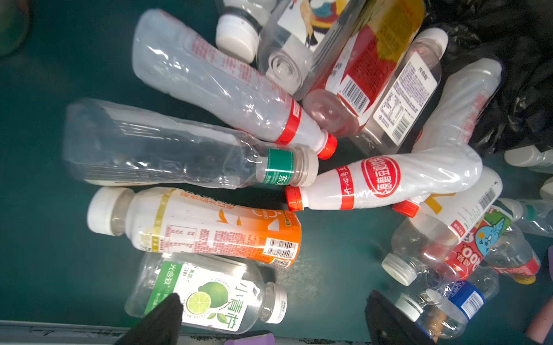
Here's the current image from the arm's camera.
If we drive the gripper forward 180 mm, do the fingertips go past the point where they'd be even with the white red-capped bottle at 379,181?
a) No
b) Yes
b) Yes
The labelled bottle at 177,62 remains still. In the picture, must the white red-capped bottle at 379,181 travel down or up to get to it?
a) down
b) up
b) up
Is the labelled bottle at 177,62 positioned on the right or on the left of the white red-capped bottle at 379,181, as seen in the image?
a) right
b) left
b) left
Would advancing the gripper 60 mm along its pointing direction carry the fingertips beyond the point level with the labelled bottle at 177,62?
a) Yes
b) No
b) No
